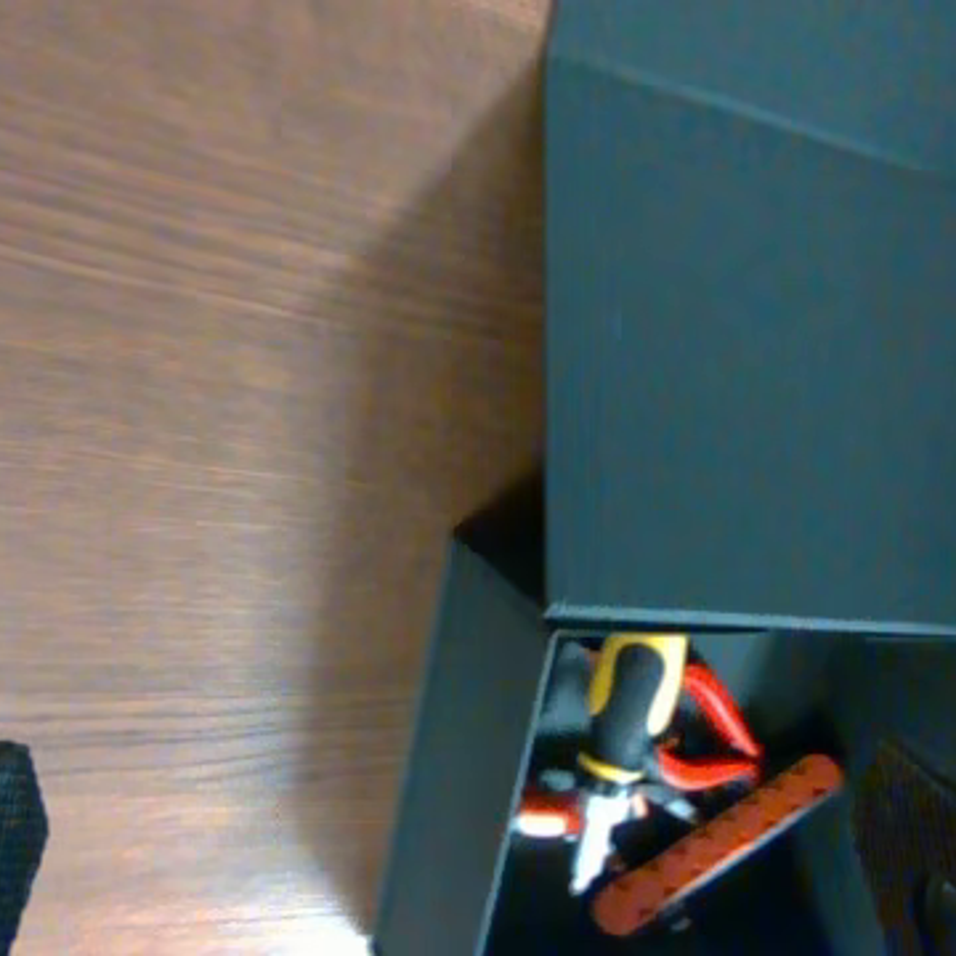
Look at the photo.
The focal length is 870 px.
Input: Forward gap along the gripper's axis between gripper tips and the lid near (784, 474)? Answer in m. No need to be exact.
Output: 0.18 metres
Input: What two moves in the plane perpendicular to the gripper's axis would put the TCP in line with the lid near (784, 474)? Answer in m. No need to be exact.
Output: right: 0.11 metres; down: 0.05 metres
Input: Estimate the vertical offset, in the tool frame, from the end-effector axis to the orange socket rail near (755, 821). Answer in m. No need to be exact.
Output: down: 0.22 metres
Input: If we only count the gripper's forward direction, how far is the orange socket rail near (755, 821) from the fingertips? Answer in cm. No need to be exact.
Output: 19 centimetres
